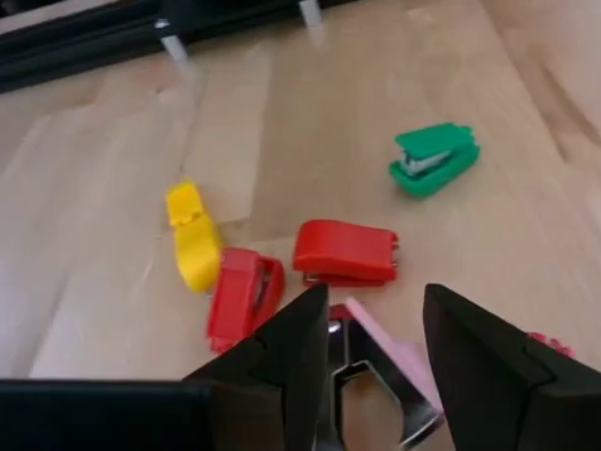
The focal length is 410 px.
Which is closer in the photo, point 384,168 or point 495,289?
point 495,289

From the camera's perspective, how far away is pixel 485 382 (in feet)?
0.221

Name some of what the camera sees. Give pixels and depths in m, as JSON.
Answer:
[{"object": "green stapler", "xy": [436, 158], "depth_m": 0.166}, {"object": "red stapler", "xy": [346, 252], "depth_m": 0.148}, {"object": "pink staple remover", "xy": [379, 342], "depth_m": 0.131}]

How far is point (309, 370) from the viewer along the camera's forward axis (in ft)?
0.248

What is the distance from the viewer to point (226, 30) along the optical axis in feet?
1.034

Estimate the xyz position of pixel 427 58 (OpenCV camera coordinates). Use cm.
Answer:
(7.4, -9.7, 23.3)

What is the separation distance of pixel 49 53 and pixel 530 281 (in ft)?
1.309

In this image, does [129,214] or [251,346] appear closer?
[251,346]

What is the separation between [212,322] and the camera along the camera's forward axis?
0.151m

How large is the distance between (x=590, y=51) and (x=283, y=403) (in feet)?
0.776

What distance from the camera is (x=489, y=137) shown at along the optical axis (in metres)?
0.184

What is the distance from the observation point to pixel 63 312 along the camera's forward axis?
0.200m

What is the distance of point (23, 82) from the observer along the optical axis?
0.370 metres

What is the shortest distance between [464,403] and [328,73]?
218 millimetres

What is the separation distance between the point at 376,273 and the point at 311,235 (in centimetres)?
2.8

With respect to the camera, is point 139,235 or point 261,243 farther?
point 139,235

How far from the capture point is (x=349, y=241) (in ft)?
0.492

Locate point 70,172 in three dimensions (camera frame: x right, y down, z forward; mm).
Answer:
(-145, -33, 271)
